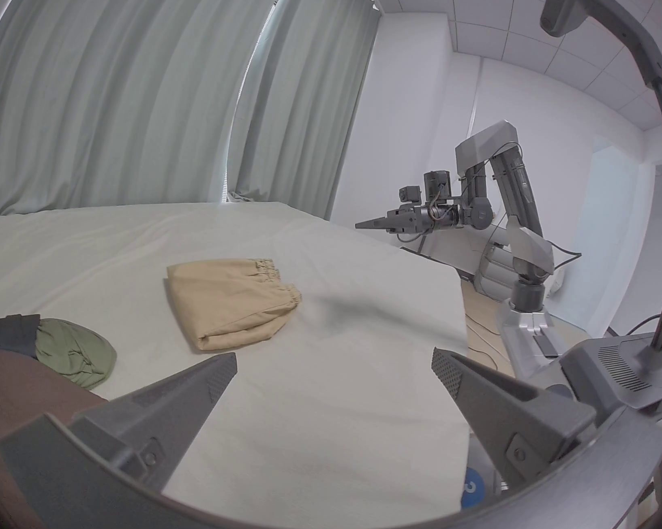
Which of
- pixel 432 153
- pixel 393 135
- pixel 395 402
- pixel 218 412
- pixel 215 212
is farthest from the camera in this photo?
pixel 432 153

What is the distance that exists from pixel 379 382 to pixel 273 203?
1568mm

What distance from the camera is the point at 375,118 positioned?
1914 mm

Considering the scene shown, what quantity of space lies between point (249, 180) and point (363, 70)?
180.5cm

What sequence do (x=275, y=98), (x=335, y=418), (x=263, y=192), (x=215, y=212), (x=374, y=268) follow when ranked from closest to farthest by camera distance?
1. (x=335, y=418)
2. (x=374, y=268)
3. (x=215, y=212)
4. (x=275, y=98)
5. (x=263, y=192)

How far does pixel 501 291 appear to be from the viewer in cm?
194.5

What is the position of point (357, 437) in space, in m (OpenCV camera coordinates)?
(0.035, 0.230, 0.233)

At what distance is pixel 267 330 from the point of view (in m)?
0.36

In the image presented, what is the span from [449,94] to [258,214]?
9.235 ft

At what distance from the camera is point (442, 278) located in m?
0.93

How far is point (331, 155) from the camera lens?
2002mm

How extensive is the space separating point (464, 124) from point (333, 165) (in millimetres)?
1790

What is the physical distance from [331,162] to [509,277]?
7.580 feet

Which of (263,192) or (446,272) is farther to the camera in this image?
(263,192)

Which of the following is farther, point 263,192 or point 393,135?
point 393,135

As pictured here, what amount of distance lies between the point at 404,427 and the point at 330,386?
12.8cm

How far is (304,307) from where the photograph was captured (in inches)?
18.83

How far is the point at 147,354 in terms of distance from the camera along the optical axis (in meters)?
0.24

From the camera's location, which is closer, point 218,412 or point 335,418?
point 218,412

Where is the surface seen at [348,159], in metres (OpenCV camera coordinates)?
(0.189, -1.159, 2.148)

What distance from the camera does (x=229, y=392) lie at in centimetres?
24.7

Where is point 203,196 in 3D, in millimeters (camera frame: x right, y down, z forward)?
(-809, -420, 1160)

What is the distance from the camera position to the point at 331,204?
91.76 inches
